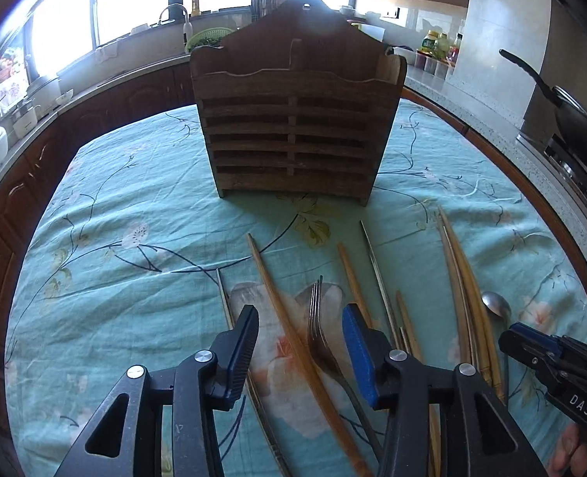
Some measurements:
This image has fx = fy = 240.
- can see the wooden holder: Yes
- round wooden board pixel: Not in the image
